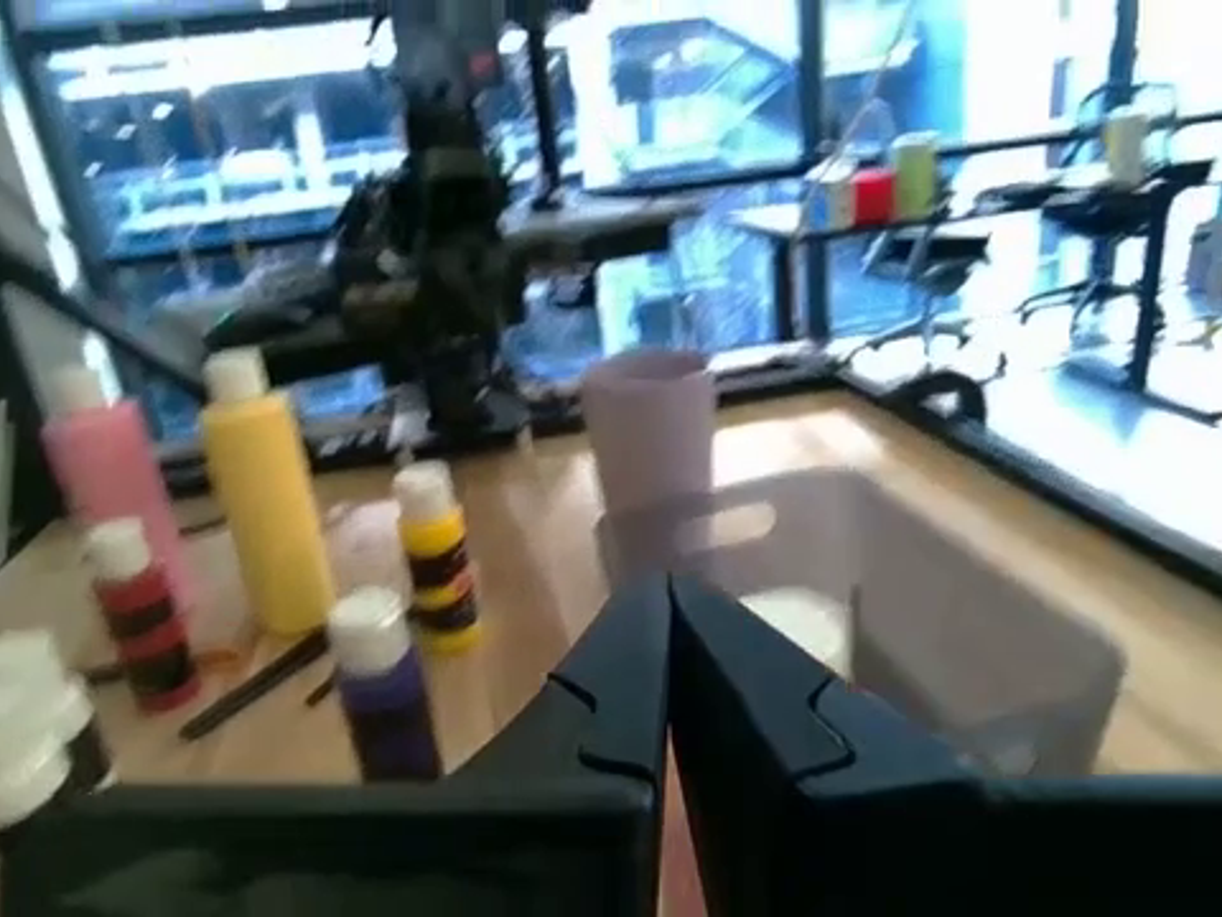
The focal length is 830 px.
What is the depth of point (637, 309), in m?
3.753
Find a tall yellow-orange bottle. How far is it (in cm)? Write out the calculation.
Pixel: (250, 421)
Opposite edges: (227, 353), (302, 633)
Size in pixels = sqrt((302 - 227)^2 + (633 - 353)^2) = 290 px
Physical size ≈ 16.7 cm
Depth = focal length * physical size / size in pixels = 830 * 16.7 / 290 = 47.8 cm
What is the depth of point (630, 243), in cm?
121.8
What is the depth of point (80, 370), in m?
0.471
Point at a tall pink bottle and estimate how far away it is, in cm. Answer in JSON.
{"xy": [98, 434], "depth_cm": 46.4}
